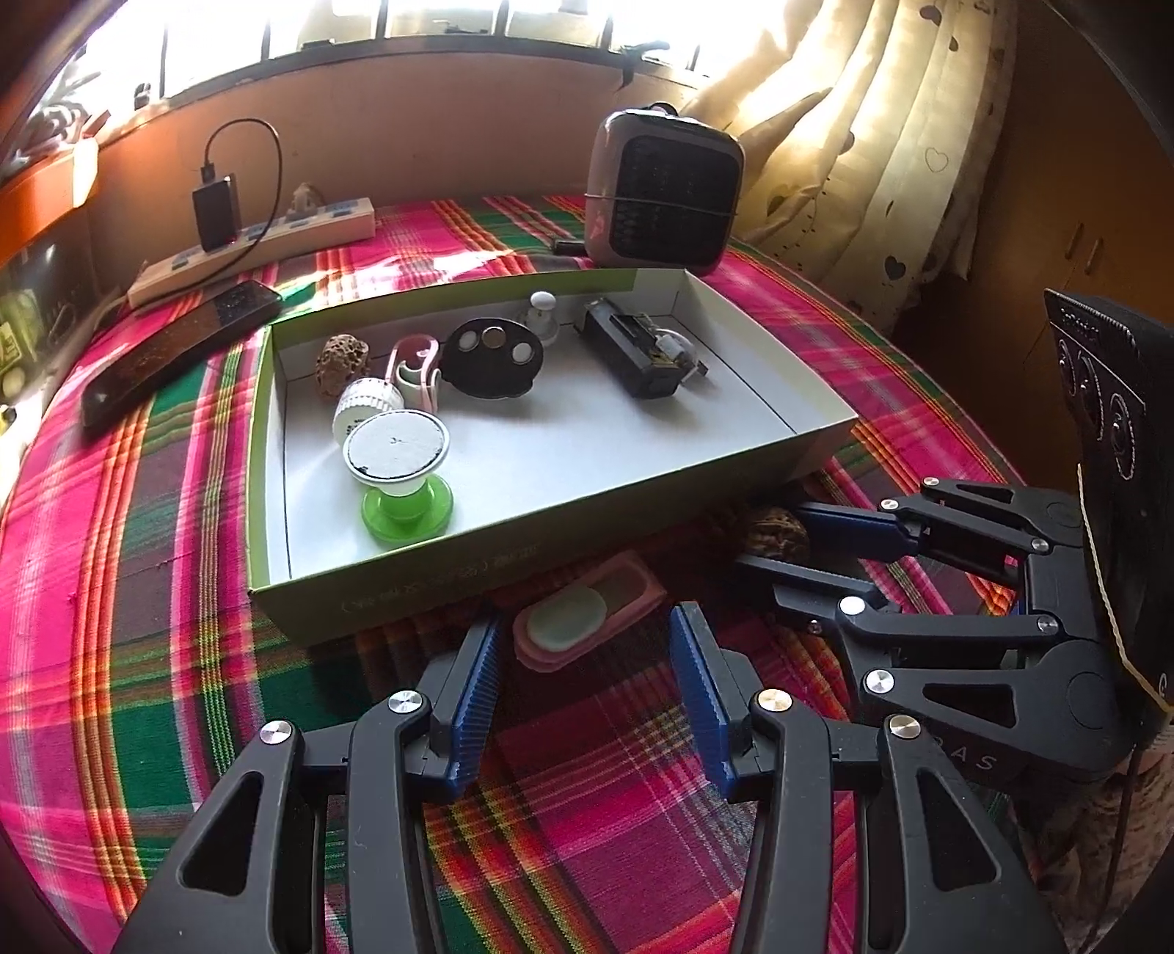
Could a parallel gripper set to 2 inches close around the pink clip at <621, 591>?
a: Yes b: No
a
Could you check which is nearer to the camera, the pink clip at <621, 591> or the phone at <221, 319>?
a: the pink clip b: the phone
a
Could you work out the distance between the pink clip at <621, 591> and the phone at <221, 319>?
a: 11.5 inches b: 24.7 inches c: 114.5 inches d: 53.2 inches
a
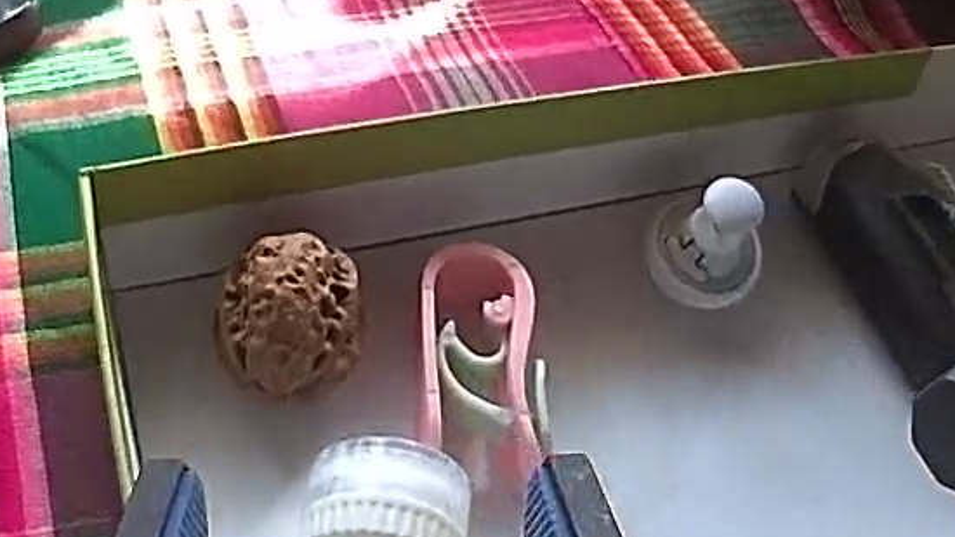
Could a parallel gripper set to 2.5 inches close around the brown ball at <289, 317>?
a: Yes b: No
a
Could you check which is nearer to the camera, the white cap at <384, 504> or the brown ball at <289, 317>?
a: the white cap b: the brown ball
a
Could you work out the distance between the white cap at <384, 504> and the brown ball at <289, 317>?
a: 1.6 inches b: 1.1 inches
a
